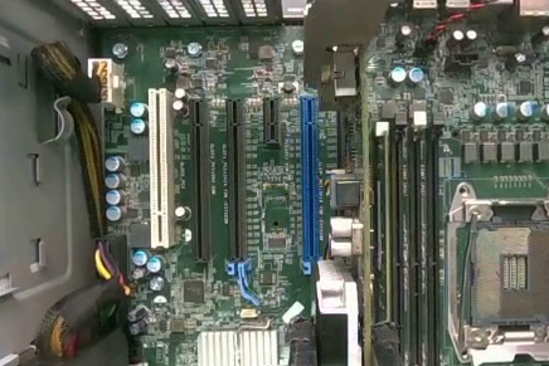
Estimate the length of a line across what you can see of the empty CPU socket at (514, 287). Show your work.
True size ≈ 8.2 cm
Endpoints: (511, 195), (517, 339)
Size in pixels = sqrt((517 - 511)^2 + (339 - 195)^2) = 144 px
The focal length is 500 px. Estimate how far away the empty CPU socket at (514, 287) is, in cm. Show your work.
Distance from the camera = focal length * true size / size in pixels = 500 * 8.2 / 144 = 28.5 cm
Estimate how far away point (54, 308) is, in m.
0.21
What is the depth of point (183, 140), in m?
0.28
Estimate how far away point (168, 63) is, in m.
0.27
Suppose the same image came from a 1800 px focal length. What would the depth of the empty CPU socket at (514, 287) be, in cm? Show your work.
Distance from the camera = focal length * true size / size in pixels = 1800 * 8.2 / 144 = 102.5 cm
